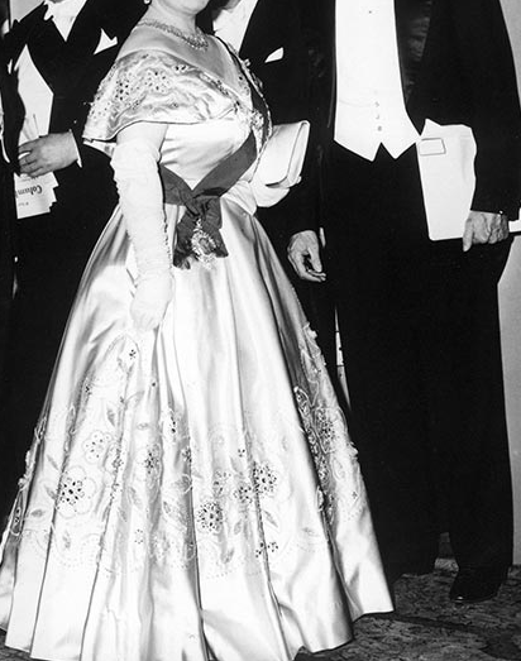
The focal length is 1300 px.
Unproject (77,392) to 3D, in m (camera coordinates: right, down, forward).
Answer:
(-0.38, 0.13, 2.76)

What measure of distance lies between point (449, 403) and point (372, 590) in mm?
601

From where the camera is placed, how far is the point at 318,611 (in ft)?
8.81

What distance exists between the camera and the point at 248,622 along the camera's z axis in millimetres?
2640

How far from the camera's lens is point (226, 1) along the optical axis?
12.1 ft

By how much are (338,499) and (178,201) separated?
73 cm

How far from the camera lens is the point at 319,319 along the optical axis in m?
3.74

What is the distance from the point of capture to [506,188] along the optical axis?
3053mm

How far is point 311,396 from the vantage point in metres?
2.87

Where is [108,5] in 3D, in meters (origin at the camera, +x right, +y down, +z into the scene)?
(-0.42, -0.89, 3.54)

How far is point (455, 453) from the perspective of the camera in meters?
3.22

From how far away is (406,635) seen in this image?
286cm

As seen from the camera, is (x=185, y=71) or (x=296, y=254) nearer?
(x=185, y=71)

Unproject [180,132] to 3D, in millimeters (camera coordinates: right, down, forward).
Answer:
(-172, -425, 2774)

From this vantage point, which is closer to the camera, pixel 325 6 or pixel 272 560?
pixel 272 560

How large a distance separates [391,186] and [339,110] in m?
0.23

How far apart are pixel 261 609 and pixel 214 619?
0.10 metres

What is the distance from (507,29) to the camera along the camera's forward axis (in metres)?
3.17

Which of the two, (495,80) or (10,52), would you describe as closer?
(495,80)

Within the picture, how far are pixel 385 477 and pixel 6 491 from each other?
45.9 inches

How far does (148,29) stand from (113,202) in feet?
2.47
